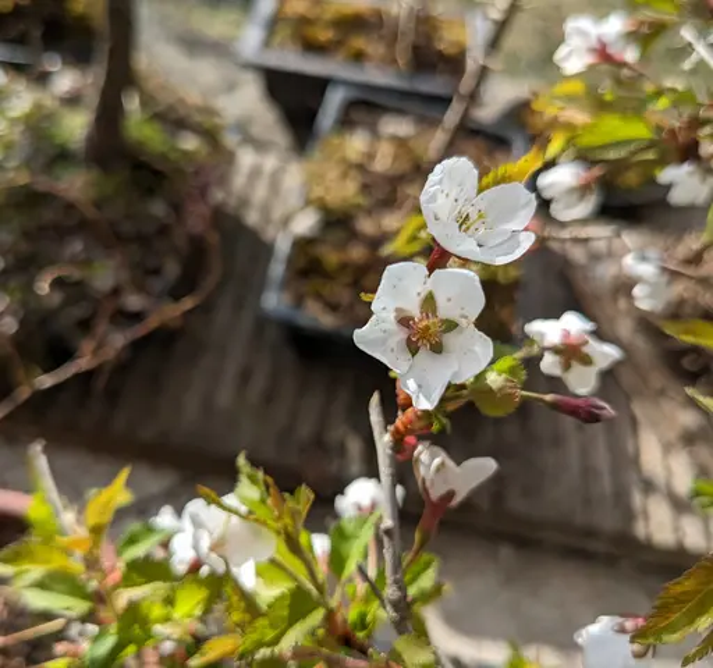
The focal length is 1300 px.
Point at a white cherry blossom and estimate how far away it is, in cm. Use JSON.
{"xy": [426, 329], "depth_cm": 21.1}
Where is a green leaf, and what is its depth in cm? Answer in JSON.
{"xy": [56, 594], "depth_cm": 26.5}
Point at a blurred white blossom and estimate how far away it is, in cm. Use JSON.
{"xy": [573, 351], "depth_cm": 25.1}
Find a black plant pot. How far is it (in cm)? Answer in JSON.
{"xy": [286, 240], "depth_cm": 44.1}
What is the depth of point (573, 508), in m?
0.422
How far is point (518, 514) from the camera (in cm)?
41.7
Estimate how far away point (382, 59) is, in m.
0.544
